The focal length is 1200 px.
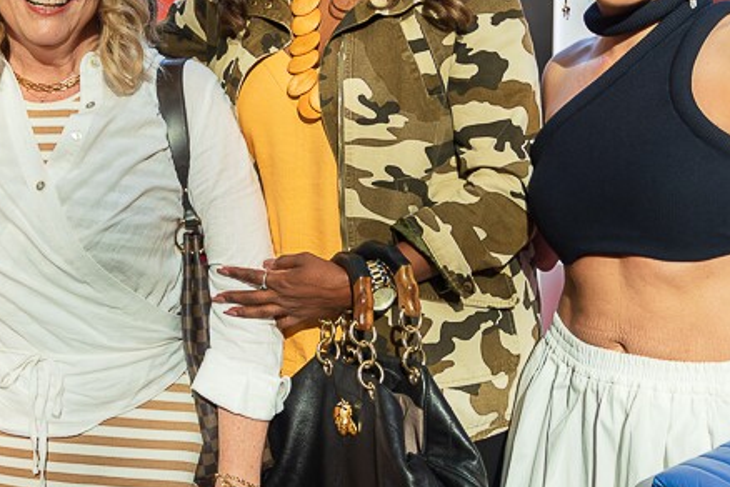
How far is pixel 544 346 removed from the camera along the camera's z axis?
2033 mm

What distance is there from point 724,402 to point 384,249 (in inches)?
21.4

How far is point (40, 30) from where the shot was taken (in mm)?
1681

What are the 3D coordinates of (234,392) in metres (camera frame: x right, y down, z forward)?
(-0.19, 0.22, 1.73)

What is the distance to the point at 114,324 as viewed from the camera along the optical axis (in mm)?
1718

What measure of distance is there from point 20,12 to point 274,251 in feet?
1.81

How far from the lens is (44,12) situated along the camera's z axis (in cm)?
168

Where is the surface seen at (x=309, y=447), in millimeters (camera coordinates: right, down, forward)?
(-88, 318, 1876)

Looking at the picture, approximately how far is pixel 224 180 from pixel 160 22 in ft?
1.52

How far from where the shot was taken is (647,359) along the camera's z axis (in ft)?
6.14

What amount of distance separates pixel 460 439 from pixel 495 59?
58cm

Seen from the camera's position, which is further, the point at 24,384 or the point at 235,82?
the point at 235,82

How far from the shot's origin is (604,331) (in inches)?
75.5

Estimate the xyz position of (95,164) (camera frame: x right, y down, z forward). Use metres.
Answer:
(-0.39, -0.11, 1.69)

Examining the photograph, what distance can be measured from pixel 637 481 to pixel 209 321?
68cm

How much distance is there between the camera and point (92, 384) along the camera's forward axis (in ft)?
5.55

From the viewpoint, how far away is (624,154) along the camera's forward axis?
5.98 feet

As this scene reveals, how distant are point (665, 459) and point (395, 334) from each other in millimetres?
434

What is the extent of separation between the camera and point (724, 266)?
1.83 meters
